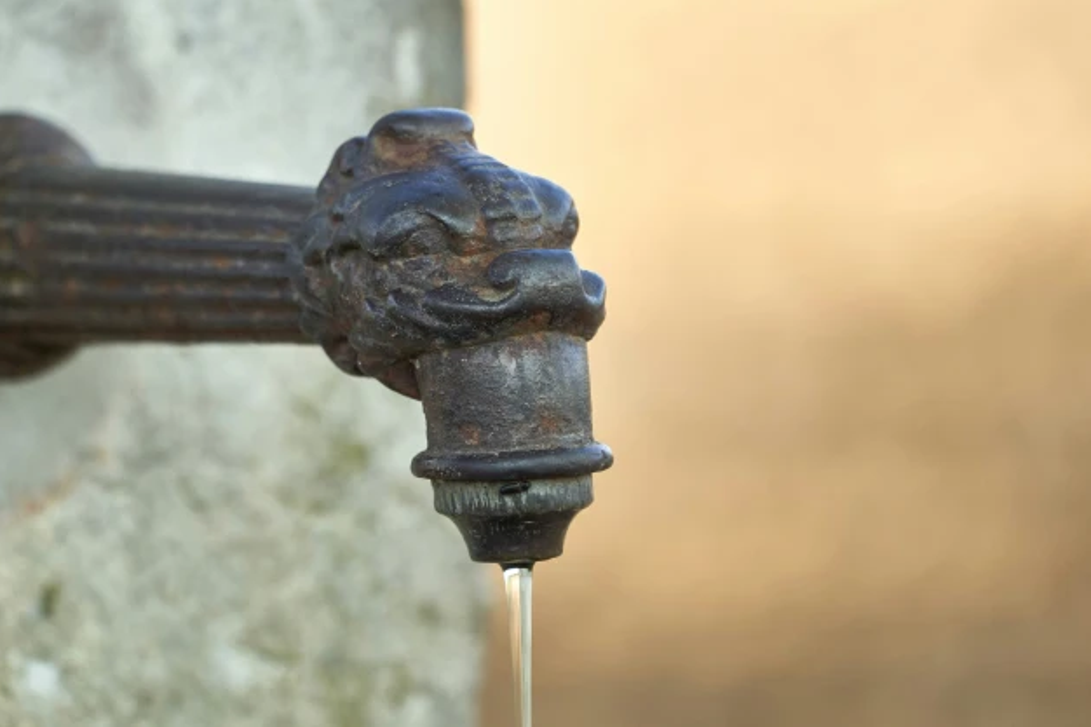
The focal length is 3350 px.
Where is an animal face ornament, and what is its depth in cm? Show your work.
Position in the image: (434, 250)
Opposite edges: (295, 243), (602, 281)
Size in the image = sqrt((602 - 295)^2 + (281 - 243)^2) = 309 px
Real size ≈ 7.1 cm
Distance from the camera = focal length * real size / size in the image = 3350 * 7.1 / 309 = 77.0 cm
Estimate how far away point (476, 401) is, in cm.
75.2
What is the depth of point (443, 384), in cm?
75.9
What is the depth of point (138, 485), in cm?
99.7
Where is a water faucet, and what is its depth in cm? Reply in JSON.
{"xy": [295, 276], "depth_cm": 81.4}
